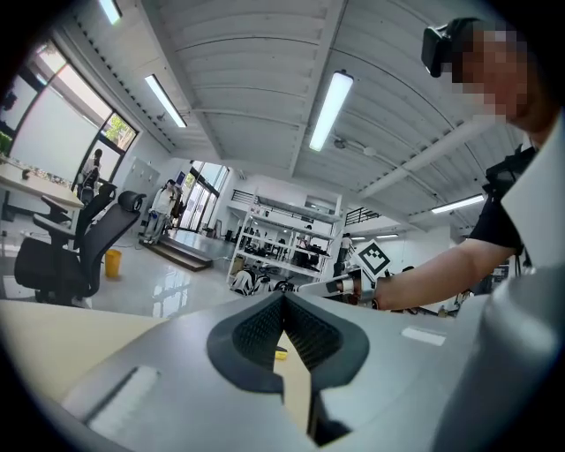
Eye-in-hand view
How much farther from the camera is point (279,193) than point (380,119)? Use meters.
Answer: around 4.72 m
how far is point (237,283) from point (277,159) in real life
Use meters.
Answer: around 2.75 m
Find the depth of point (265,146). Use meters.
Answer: around 2.60 m
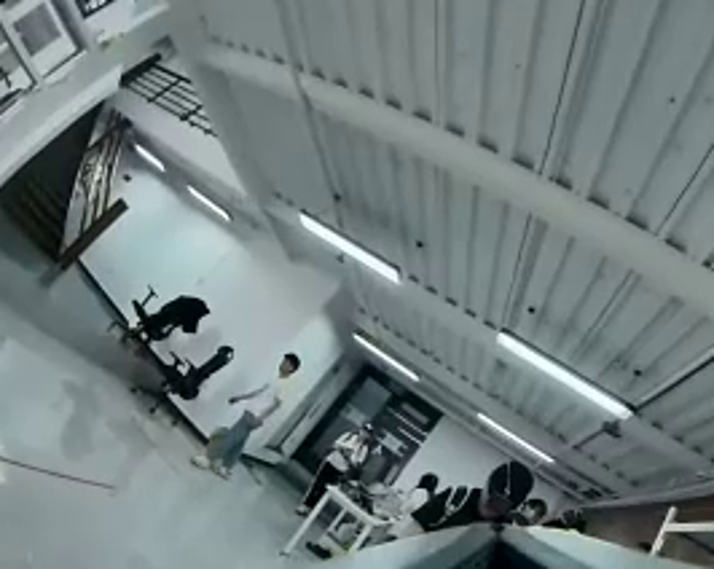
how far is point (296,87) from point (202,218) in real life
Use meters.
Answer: around 4.15 m
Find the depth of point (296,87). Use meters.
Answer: around 2.91 m
